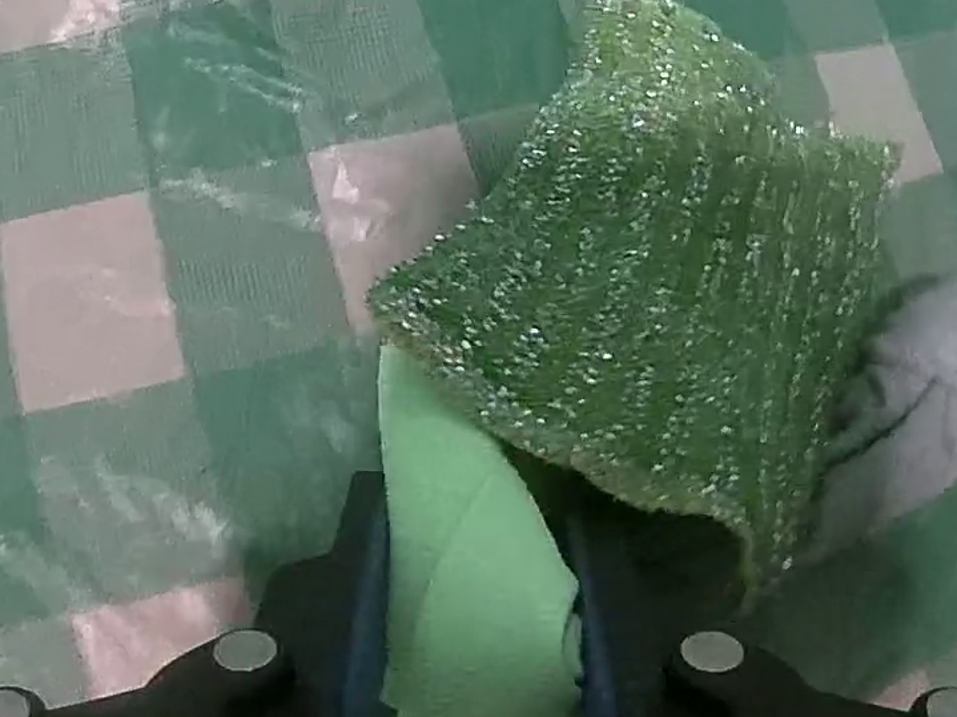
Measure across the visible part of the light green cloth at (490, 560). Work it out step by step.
Actual span ≈ 2.1 cm
Opposite edges: (391, 563), (560, 559)
Apparent span = √((560 - 391)² + (563 - 559)²) = 169 px
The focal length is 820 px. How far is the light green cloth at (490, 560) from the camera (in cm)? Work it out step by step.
Distance from the camera = focal length × actual span / apparent span = 820 × 2.1 / 169 = 10.2 cm
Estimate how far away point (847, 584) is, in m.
0.144
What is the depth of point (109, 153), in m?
0.136
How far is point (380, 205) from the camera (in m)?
0.146
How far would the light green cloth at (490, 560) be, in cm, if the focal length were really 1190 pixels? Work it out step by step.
Distance from the camera = focal length × actual span / apparent span = 1190 × 2.1 / 169 = 14.8 cm
